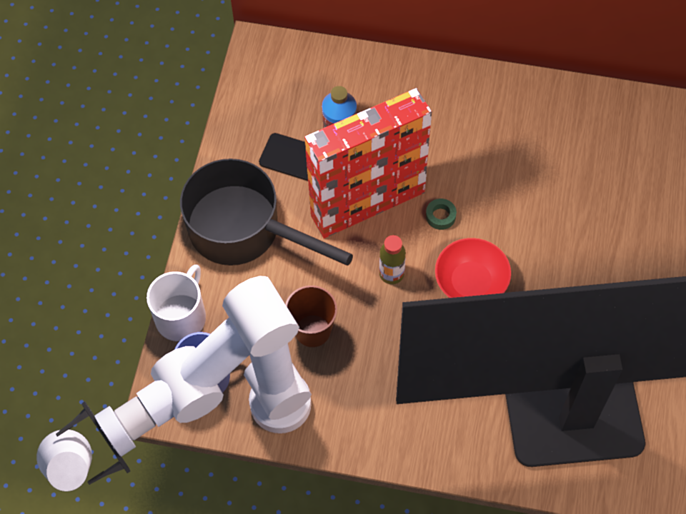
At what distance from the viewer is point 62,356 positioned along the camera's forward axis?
3215 millimetres

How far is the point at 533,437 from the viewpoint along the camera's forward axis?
7.125 ft

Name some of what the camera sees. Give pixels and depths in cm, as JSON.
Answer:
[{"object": "mug", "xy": [177, 304], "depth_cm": 229.5}]

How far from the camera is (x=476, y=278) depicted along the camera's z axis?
2310 mm

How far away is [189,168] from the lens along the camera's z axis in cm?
345.0

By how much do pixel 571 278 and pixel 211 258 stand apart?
0.645 metres

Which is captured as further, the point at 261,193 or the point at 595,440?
the point at 261,193

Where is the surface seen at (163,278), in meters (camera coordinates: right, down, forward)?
(-0.308, 0.036, 2.228)

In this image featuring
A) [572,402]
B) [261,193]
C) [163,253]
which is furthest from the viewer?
[163,253]

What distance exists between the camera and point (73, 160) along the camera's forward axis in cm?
346.5

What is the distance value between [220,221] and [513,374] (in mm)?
665

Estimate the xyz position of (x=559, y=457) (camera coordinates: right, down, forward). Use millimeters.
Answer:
(360, 334, 2156)

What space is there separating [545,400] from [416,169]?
0.463 metres

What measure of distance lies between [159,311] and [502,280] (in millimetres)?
609

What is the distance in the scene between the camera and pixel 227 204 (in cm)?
238.4

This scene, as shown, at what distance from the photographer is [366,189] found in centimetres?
226.9

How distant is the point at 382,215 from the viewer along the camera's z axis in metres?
2.374

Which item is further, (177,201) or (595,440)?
(177,201)
